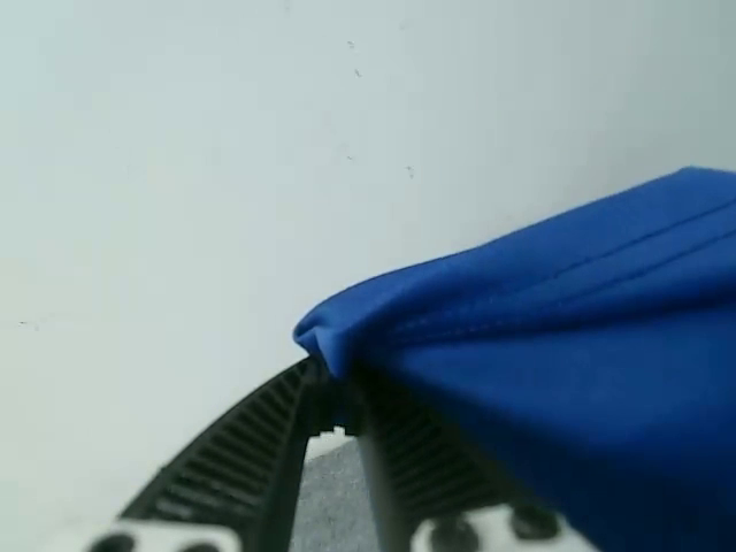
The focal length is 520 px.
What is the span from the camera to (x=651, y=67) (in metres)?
0.256

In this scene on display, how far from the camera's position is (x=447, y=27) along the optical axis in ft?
0.793

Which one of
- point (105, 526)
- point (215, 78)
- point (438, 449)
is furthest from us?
point (215, 78)

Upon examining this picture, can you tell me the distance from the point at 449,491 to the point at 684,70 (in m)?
0.262

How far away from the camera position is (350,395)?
12.1 cm

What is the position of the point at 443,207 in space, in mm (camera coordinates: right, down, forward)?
(41, -37, 277)

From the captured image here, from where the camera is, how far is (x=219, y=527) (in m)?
0.079

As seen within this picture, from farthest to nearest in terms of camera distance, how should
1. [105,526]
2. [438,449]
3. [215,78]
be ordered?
[215,78]
[438,449]
[105,526]

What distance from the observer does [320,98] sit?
0.822 ft

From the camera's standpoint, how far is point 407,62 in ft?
0.811

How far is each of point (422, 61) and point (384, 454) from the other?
203mm

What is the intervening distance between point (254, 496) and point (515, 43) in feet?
0.774

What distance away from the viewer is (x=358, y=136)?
10.22 inches

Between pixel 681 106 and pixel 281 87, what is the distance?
20.1 cm

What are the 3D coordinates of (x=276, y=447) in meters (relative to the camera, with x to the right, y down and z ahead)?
(-0.017, 0.032, 0.097)

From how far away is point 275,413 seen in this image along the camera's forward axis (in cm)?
10.7

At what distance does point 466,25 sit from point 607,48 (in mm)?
71

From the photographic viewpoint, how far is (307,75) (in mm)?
246

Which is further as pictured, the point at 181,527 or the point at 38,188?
the point at 38,188

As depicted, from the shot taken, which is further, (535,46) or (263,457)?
(535,46)

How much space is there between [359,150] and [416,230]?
0.053 metres

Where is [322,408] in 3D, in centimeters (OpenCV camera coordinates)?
(-1.0, 3.1, 12.2)

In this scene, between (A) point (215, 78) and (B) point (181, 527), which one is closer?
(B) point (181, 527)
